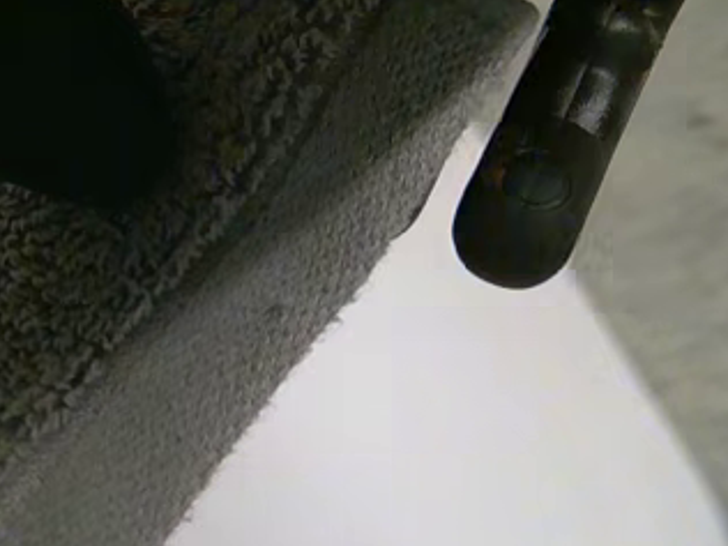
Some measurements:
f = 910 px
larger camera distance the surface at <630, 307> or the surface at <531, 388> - the surface at <630, 307>
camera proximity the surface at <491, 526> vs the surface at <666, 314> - the surface at <491, 526>
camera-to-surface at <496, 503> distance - 35.4 cm
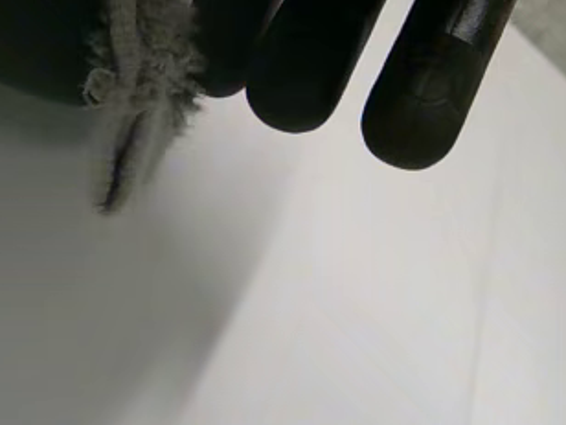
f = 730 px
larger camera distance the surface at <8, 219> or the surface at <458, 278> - the surface at <458, 278>
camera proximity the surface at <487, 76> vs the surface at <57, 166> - the surface at <57, 166>
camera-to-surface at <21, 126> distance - 19.7 cm
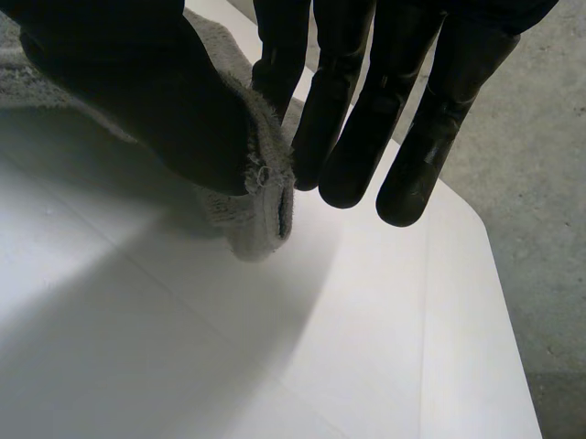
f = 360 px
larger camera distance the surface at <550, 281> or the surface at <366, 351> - the surface at <550, 281>
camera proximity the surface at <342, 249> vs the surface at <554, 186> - the surface at <342, 249>
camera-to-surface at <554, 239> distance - 61.8 cm
